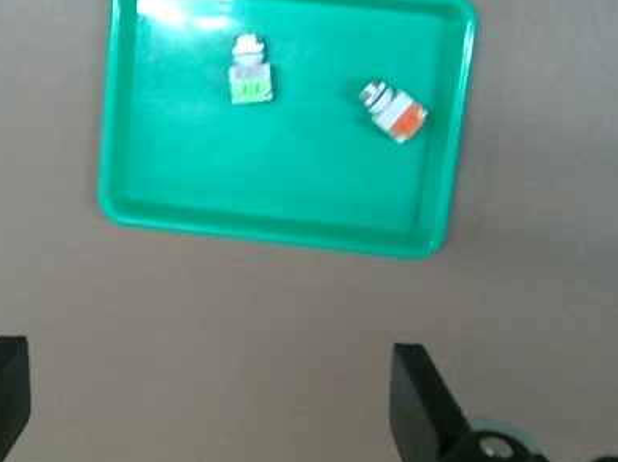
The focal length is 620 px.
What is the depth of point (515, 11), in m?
0.578
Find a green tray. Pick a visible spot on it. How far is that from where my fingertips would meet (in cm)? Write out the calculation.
Where the fingertips would meet: pixel (211, 379), depth: about 16.4 cm
Green tray: pixel (296, 170), depth: about 61.3 cm
Ahead = object depth - fingertip depth = 61.3 - 16.4 = 44.9 cm
Right of the fingertips: about 5.7 cm
Down from the fingertips: about -3.8 cm
Straight-line distance = sqrt(ahead^2 + right^2 + down^2) = sqrt(44.9^2 + 5.7^2 + (-3.8)^2) = 45.4 cm
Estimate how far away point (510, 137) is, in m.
0.597
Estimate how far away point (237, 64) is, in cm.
57.2
